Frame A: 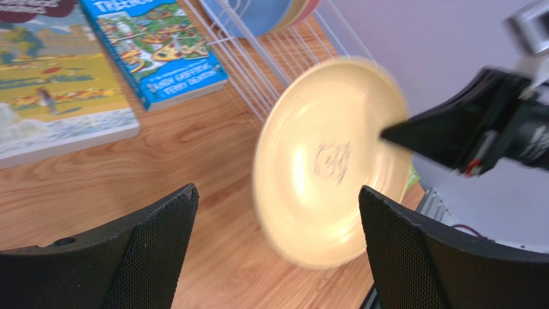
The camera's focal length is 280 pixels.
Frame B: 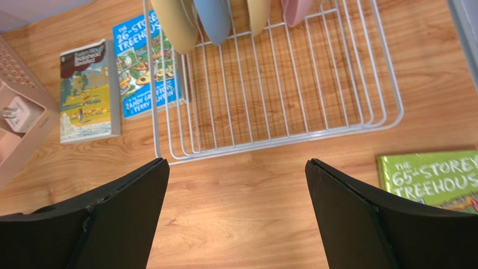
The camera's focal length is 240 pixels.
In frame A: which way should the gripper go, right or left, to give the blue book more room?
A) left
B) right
B) right
